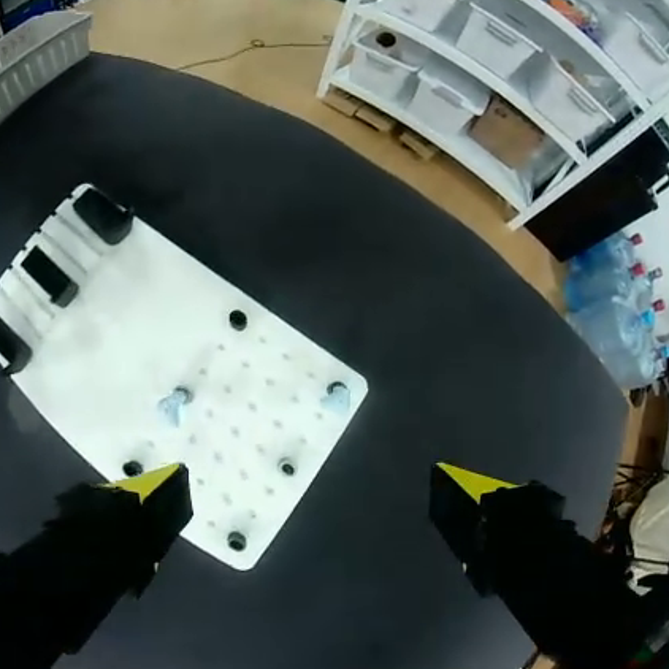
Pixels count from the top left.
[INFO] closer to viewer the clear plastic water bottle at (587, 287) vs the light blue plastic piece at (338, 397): The light blue plastic piece.
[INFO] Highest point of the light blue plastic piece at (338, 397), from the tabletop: 2.3 cm.
